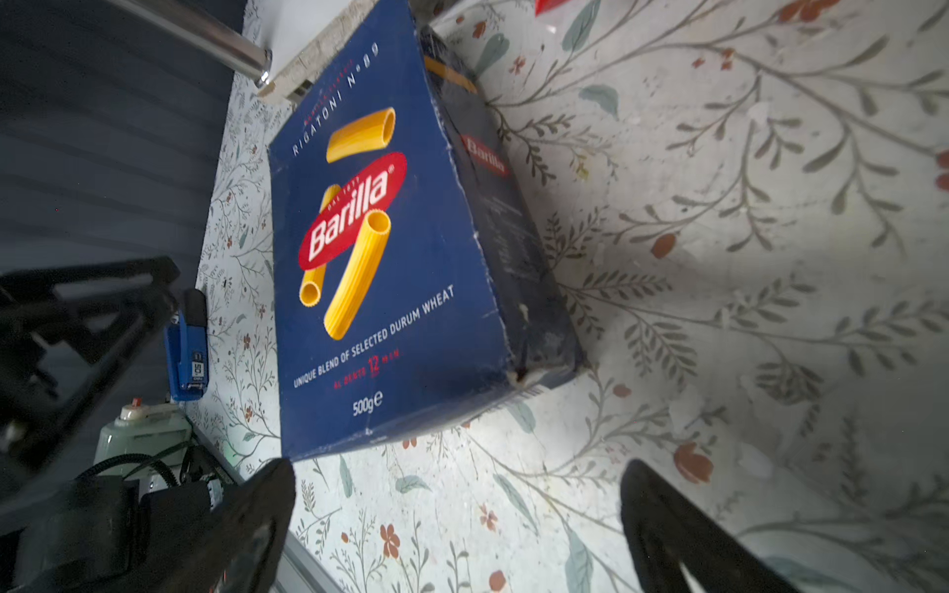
Operator: If someone looks at this photo as it is, which side, left or right, should they search for the blue stapler? Return JSON.
Robot: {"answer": "left"}
Operator: Would a small pan to the left move the blue stapler closer to the edge of the picture? Return JSON.
Robot: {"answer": "no"}
